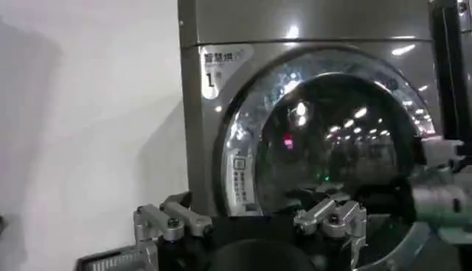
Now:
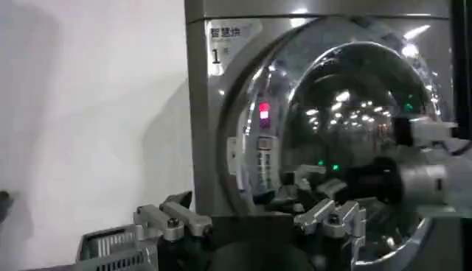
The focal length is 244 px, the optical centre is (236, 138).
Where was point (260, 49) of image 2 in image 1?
[252, 72]
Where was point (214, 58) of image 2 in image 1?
[208, 82]
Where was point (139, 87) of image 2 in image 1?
[136, 107]
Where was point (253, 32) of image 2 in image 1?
[245, 57]
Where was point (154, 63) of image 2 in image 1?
[151, 84]
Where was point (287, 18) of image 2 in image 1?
[277, 43]
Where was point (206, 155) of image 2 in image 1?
[201, 175]
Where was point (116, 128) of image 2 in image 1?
[114, 148]
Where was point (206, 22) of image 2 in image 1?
[199, 48]
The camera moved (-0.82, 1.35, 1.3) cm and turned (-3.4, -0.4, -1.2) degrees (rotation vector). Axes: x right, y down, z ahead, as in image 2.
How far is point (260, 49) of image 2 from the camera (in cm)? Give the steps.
Match in image 1: (252, 72)
Lens distortion: small
Without the rotation = (252, 72) rotated by (3.4, 0.4, 1.2) degrees = (256, 57)
Parallax in y = 57 - 49 = 8 px, too small to triangulate
Estimated depth: about 53.7 cm
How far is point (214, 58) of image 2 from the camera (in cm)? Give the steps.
Match in image 1: (208, 82)
Lens distortion: small
Without the rotation = (208, 82) rotated by (3.4, 0.4, 1.2) degrees = (211, 66)
Parallax in y = 66 - 58 = 8 px, too small to triangulate
Estimated depth: about 53.0 cm
